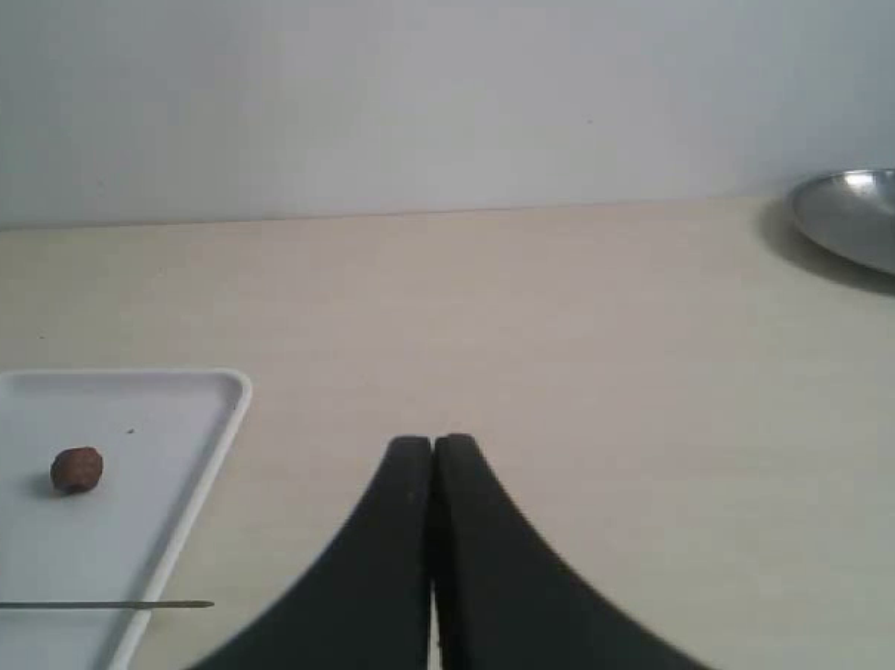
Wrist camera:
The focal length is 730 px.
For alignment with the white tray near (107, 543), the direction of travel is left.
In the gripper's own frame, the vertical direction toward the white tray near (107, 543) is down.
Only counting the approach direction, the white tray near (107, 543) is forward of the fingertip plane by 199 millimeters.
